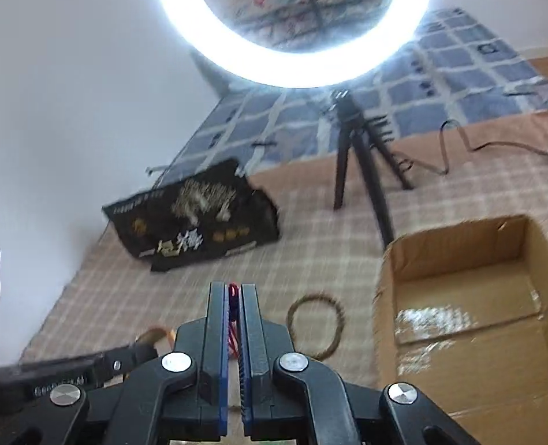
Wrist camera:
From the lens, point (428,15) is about 122 centimetres away.
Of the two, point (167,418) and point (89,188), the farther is point (89,188).
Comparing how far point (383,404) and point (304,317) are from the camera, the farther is point (304,317).
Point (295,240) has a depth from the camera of 51 centimetres.
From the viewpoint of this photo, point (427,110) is 67 centimetres away.
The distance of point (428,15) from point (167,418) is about 162 centimetres.
